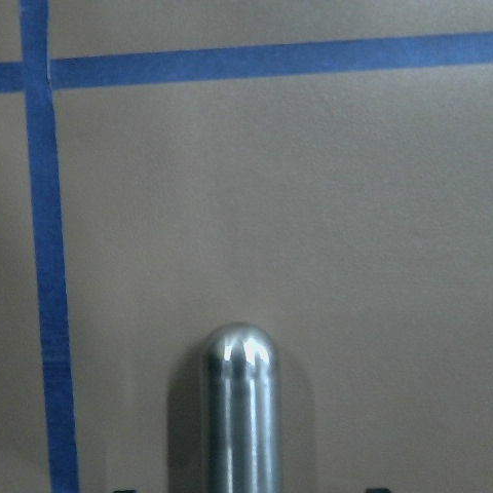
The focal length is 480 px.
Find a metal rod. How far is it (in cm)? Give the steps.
Position in the image: (240, 358)
Edge pixels: (205, 408), (279, 407)
Size in the image = √((279 − 205)² + (408 − 407)²) = 74 px
True size ≈ 2.2 cm
Depth = focal length × true size ÷ size in the image = 480 × 2.2 ÷ 74 = 14.3 cm
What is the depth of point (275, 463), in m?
0.14
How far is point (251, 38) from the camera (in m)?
0.15
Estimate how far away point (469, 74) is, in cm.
14.9
